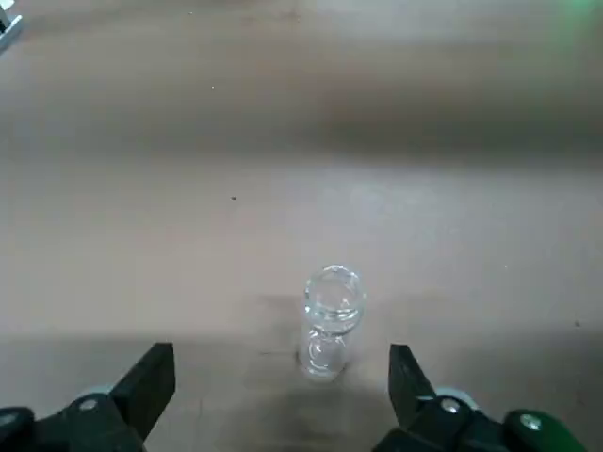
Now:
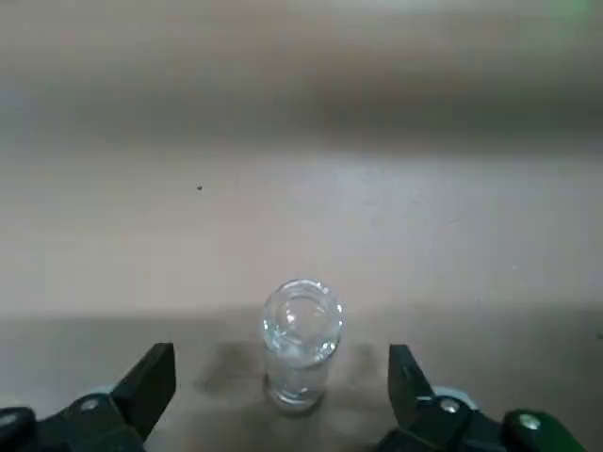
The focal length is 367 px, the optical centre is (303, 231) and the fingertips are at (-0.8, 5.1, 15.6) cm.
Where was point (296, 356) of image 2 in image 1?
[329, 323]
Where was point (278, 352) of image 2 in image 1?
[314, 320]
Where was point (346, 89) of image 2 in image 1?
[356, 109]
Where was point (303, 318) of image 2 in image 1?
[334, 294]
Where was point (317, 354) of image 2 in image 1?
[345, 322]
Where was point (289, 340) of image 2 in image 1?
[324, 308]
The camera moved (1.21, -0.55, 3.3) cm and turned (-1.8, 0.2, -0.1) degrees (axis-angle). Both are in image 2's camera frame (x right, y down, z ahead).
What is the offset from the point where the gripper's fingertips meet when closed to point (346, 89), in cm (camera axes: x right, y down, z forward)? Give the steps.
In image 1: (356, 109)
Lens distortion: small
With the camera's turn undone = (356, 109) rotated by (1.8, -0.2, 0.1) degrees = (355, 96)
Shift in x = 355 - 346 = 9 px, too small to triangulate
Depth: about 28.8 cm
Right of the camera = (x - centre x) * depth / focal length = (346 - 303) * 28.8 / 367 = 3.4 cm
Down from the camera = (y - centre y) * depth / focal length = (89 - 231) * 28.8 / 367 = -11.1 cm
Offset = (right, down, depth) - fingertips = (3.4, -11.1, 28.8) - (-0.8, 5.1, 15.6) = (4.2, -16.2, 13.2) cm
Between the fingers? no
